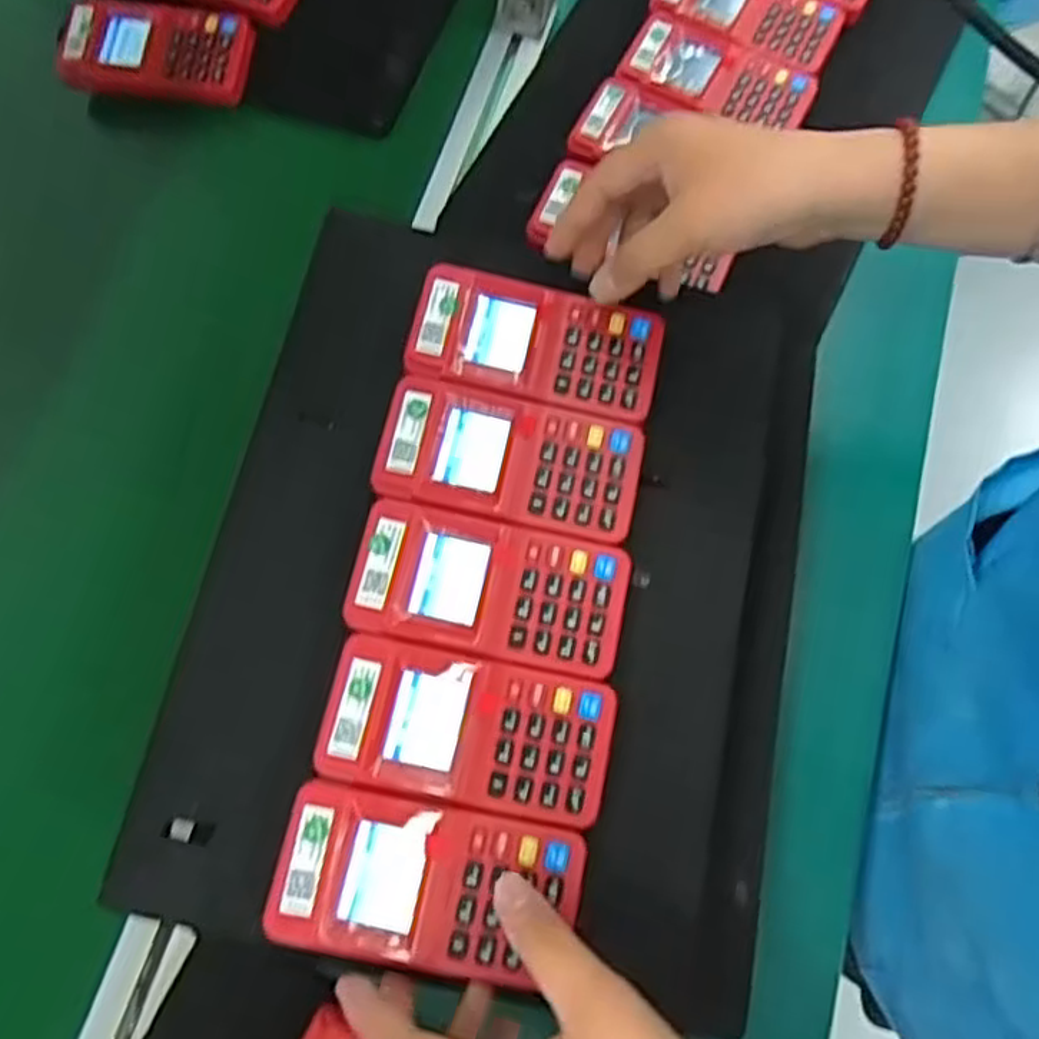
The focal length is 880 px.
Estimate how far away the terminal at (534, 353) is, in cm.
43.5
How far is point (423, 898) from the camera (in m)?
0.348
